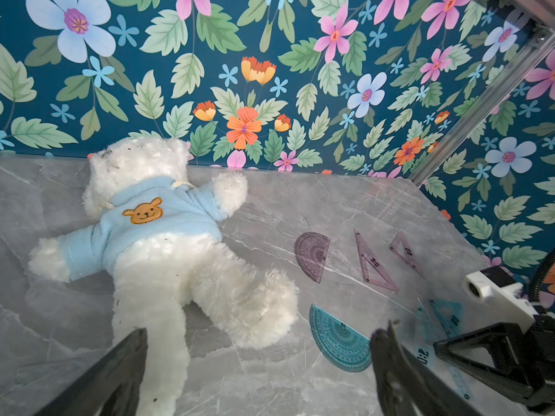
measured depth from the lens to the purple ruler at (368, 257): 0.437 metres
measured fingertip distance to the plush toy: 0.177 metres
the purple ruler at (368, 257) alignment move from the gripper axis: right: 0.197 metres, then down: 0.186 metres
